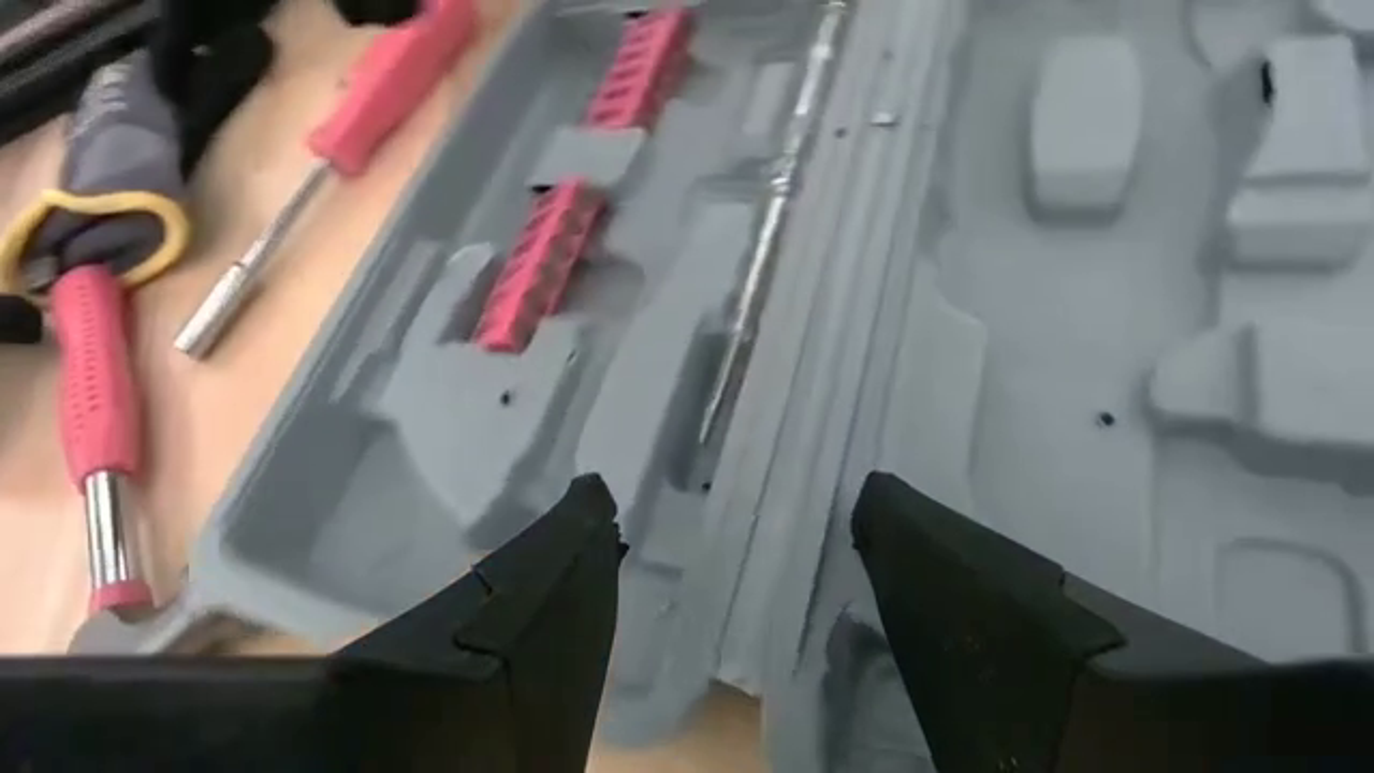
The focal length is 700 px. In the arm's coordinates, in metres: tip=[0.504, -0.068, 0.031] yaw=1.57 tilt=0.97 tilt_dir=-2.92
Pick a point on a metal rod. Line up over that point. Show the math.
Metal rod: at (776, 194)
Spot straight below the gripper: (771, 538)
Error right in the picture ≈ 0.006 m
Error up in the picture ≈ 0.090 m
Picture right, in the arm's axes = (cos(yaw), sin(yaw)) = (cos(1.57), sin(1.57)) = (0.001, 1.000)
Picture up, in the arm's axes = (-sin(yaw), cos(yaw)) = (-1.000, 0.001)
Move = error right · picture right + error up · picture up = 0.006 · (0.001, 1.000) + 0.090 · (-1.000, 0.001) = (-0.090, 0.006) m
Goal = tip + move = (0.504, -0.068) + (-0.090, 0.006) = (0.414, -0.062) m
Length of the move = √((-0.090)² + 0.006²) = 0.090 m
Lined up already (within 0.02 m)? 0.090 ≥ 0.02, so no
